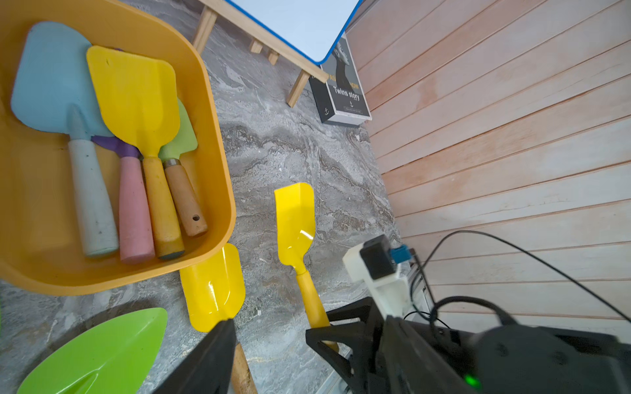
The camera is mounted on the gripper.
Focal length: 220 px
Query: Q: lateral offset of the white handle at pixel (97, 226) from the end effector's fingertips. Measure in centimeters.
Result: left by 18.4
Query: Give me the fingertip distance to the wooden handle at pixel (167, 235). Measure in centimeters. Just the number.
Result: 19.4
Query: how far is the blue shovel at pixel (53, 99) away from the gripper tips
Measure in centimeters. Just the number.
Result: 28.3
Query: Tell me whether the jaws would still fall short of the storage box at pixel (53, 271) once pushed 3 cm along their axis.
Result: Yes.
Query: Which way, and how far, should the hand shift sideways to be centered on the storage box at pixel (53, 271)? Measure in centimeters.
Result: left by 20.6
